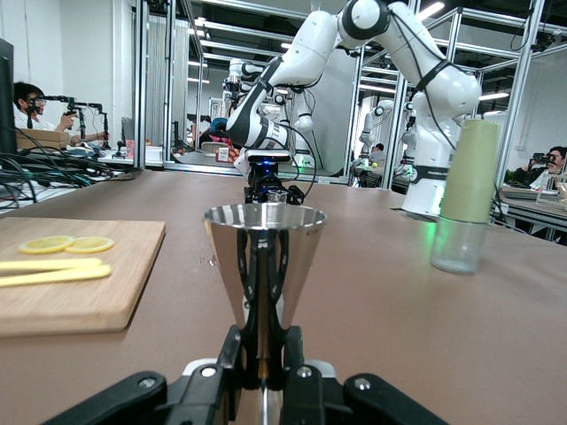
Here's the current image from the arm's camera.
Looking at this photo, what's the depth of the steel double-cone jigger at <264, 252>? Estimated at 4.4 inches.
Please tell me the depth of the surface at <467, 289> as seen from the camera. The depth is 18.6 inches.
Okay, the surface at <49, 211> versus the surface at <310, 242>: which one's closer to the camera? The surface at <310, 242> is nearer.
Say the depth of the surface at <38, 227>. It's 19.6 inches away.
Which is nearer in depth, the surface at <199, 370> or the surface at <503, 365>? The surface at <199, 370>.
Tell me if the surface at <493, 387> is nearer to the camera than 5 inches. (yes/no) No
How far are the steel double-cone jigger at <264, 252> and the surface at <493, 387> from each other? Just about 10.3 inches.
Not the pixel distance, the real one: how far is the surface at <503, 365> from the surface at <38, 227>? About 23.6 inches apart.
